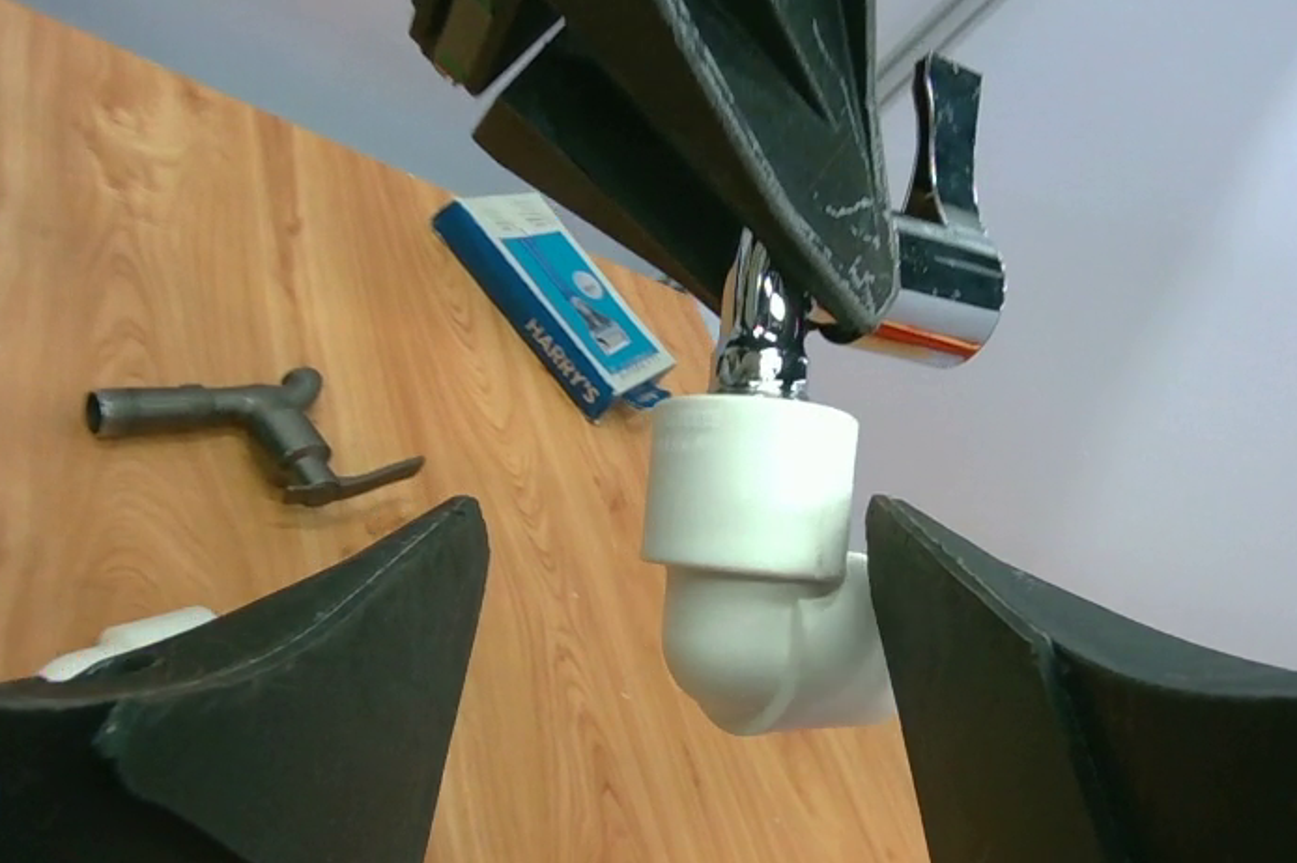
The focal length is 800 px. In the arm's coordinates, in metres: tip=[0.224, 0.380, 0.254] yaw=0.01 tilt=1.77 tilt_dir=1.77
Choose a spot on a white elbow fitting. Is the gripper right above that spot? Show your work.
White elbow fitting: pixel (769, 621)
Where the gripper would land: (649, 521)
Offset right in the image ≈ 0.013 m
Offset up in the image ≈ -0.026 m
Image right, in the arm's axes = (cos(yaw), sin(yaw)) = (cos(0.01), sin(0.01)) = (1.000, 0.010)
Image up, in the arm's axes = (-sin(yaw), cos(yaw)) = (-0.010, 1.000)
Move = offset right · image right + offset up · image up = 0.013 · (1.000, 0.010) + (-0.026) · (-0.010, 1.000) = (0.013, -0.026) m
Goal = tip + move = (0.224, 0.380) + (0.013, -0.026) = (0.237, 0.354) m
Distance to move = √(0.013² + (-0.026)²) = 0.029 m
Lined up (within 0.02 m)? 0.029 ≥ 0.02, so no
